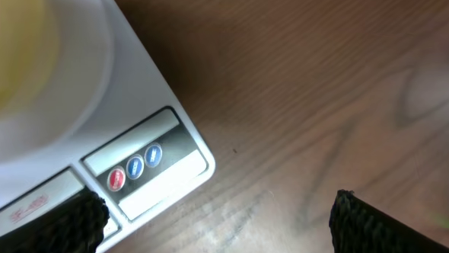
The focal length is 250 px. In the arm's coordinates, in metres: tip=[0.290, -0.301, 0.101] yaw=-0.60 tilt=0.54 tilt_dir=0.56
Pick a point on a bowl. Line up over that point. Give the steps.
Bowl: at (7, 46)
Going straight down, the gripper lands at: (192, 172)
Error right in the image ≈ -0.101 m
Error up in the image ≈ 0.073 m
Image right, in the arm's axes = (cos(yaw), sin(yaw)) = (cos(-0.60), sin(-0.60)) = (0.825, -0.565)
Image up, in the arm's axes = (-sin(yaw), cos(yaw)) = (0.565, 0.825)
Move = error right · image right + error up · image up = -0.101 · (0.825, -0.565) + 0.073 · (0.565, 0.825) = (-0.042, 0.117) m
New position = tip + move = (0.290, -0.301) + (-0.042, 0.117) = (0.248, -0.184) m
Length of the move = √((-0.042)² + 0.117²) = 0.124 m
Lined up before the move (within 0.02 m)? 0.124 ≥ 0.02, so no
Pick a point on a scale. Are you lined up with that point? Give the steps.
Scale: at (128, 98)
Going straight down, the gripper lands at: (192, 172)
Error right in the image ≈ -0.043 m
Error up in the image ≈ 0.051 m
Image right, in the arm's axes = (cos(yaw), sin(yaw)) = (cos(-0.60), sin(-0.60)) = (0.825, -0.565)
Image up, in the arm's axes = (-sin(yaw), cos(yaw)) = (0.565, 0.825)
Move = error right · image right + error up · image up = -0.043 · (0.825, -0.565) + 0.051 · (0.565, 0.825) = (-0.007, 0.066) m
New position = tip + move = (0.290, -0.301) + (-0.007, 0.066) = (0.283, -0.235) m
Length of the move = √((-0.007)² + 0.066²) = 0.066 m
Lined up (within 0.02 m)? 0.066 ≥ 0.02, so no
